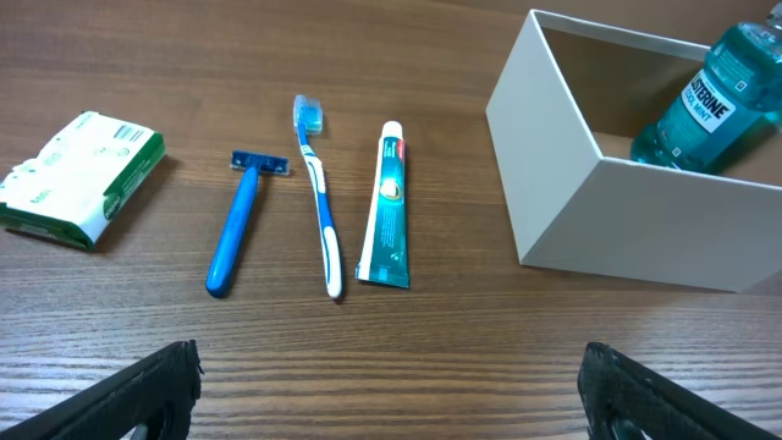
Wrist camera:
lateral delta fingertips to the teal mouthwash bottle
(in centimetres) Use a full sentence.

To line the gripper up with the teal mouthwash bottle, it needs to move 25.1 cm to the right.

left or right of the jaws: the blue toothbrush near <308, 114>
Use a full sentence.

Measured against the claw, the blue toothbrush near <308, 114> lies left.

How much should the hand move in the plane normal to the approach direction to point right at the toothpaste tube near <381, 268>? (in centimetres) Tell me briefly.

You'd move 0.6 cm to the left and 6.6 cm down.

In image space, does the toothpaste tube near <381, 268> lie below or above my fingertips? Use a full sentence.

The toothpaste tube near <381, 268> appears above the fingertips in the image.

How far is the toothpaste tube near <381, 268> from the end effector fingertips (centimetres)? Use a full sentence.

From the fingertips, the distance to the toothpaste tube near <381, 268> comes to 15.8 cm.

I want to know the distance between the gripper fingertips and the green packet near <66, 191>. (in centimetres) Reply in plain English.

Straight-line range from the fingertips to the green packet near <66, 191>: 23.2 cm.

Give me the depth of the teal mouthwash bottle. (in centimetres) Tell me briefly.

The teal mouthwash bottle sits 29.0 cm from the camera.

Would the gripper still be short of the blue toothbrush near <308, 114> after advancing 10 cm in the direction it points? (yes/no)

yes

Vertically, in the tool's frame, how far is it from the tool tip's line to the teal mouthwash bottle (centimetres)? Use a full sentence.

Aligning the fingers with the teal mouthwash bottle, as seen in the wrist camera, takes a vertical move of 3.0 cm up.

